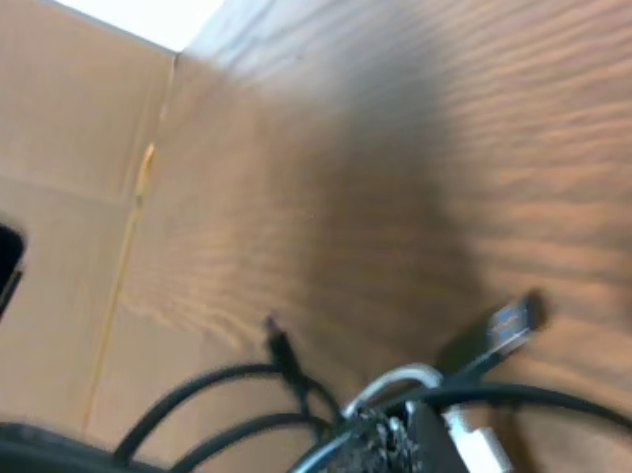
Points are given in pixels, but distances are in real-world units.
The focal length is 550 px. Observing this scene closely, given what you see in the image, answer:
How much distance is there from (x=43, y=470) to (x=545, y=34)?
18.7 cm

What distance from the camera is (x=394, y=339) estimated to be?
0.209m

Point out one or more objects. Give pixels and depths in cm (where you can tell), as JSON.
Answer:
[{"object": "white cord", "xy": [409, 373]}, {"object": "cardboard wall", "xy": [16, 121], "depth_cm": 70.9}]

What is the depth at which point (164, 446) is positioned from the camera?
16.51 inches

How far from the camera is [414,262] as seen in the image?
0.210 m

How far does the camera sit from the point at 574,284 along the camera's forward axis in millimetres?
144

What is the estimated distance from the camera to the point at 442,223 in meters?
0.201

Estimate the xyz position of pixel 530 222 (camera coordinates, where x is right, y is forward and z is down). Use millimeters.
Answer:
(66, 164, -5)

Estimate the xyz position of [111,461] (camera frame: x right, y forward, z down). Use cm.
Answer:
(-4.7, 13.2, 5.2)

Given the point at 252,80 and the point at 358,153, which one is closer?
the point at 358,153

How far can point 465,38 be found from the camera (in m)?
0.217

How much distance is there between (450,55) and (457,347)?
4.70 inches

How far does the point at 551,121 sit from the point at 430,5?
0.107 meters

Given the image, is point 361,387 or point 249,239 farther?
point 249,239

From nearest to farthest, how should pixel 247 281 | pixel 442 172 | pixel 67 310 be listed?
pixel 442 172
pixel 247 281
pixel 67 310

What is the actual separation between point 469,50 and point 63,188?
2.078 ft

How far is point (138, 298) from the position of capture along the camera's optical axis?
2.003 feet

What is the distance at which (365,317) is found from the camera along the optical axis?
230 millimetres
